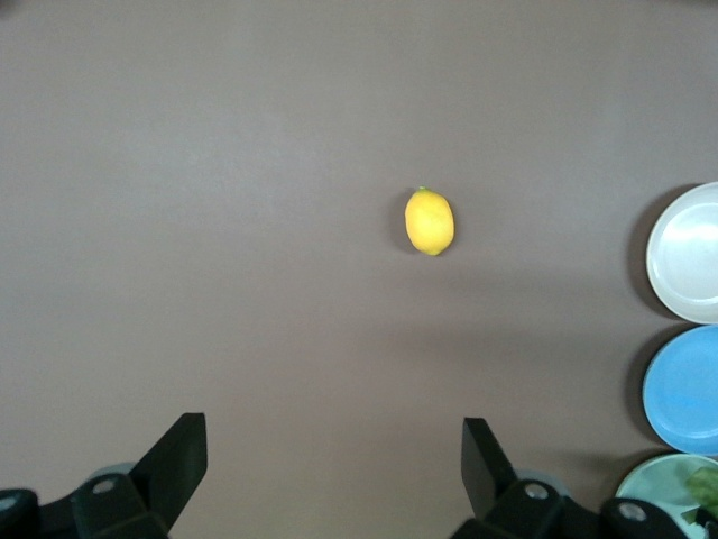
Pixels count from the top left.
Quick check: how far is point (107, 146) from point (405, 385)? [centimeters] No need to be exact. 55 cm.
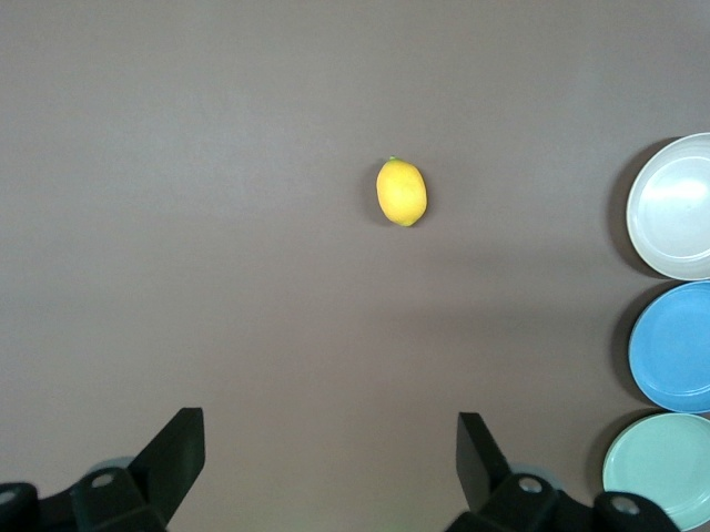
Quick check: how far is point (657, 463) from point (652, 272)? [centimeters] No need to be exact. 29 cm.
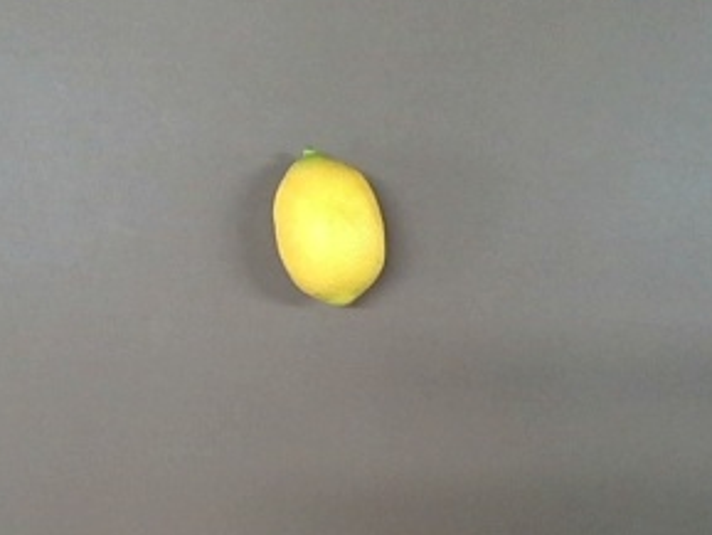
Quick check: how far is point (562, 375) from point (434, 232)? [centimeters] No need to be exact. 12 cm.
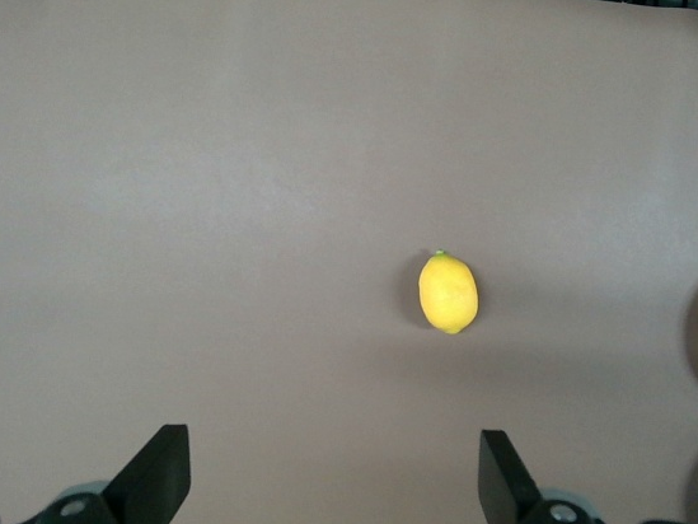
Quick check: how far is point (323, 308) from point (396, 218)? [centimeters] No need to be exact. 14 cm.
